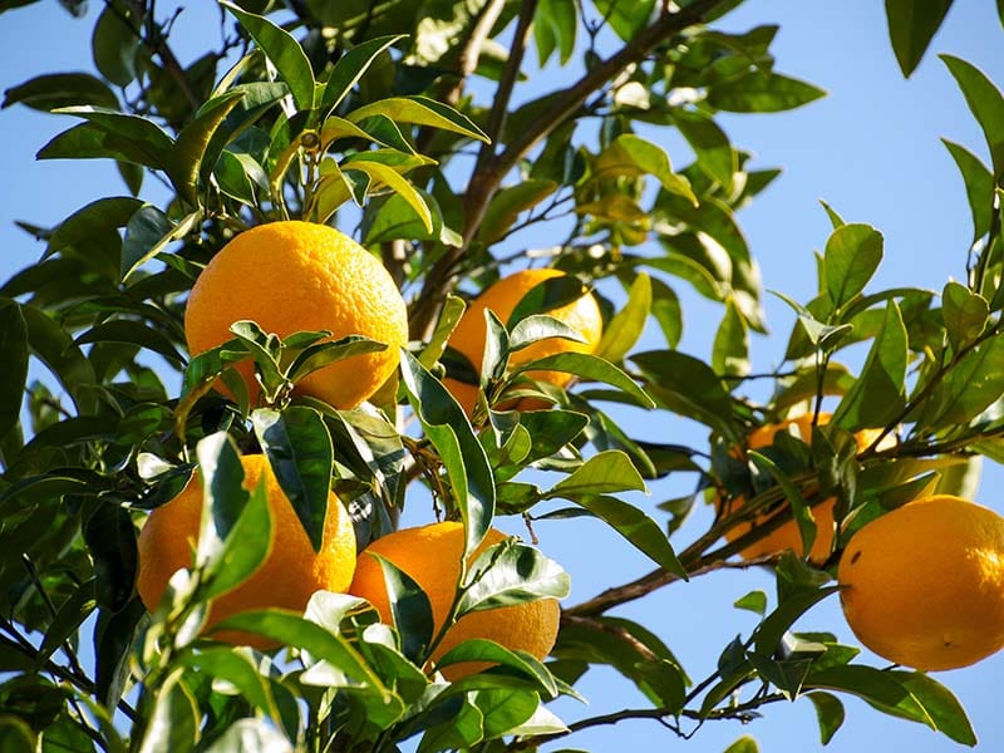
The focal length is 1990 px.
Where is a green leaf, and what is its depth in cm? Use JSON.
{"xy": [453, 449], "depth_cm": 73.1}
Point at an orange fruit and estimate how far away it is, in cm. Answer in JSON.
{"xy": [303, 301], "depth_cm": 77.8}
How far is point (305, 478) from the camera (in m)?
0.722
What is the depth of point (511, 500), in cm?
82.7
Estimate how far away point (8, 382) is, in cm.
93.0
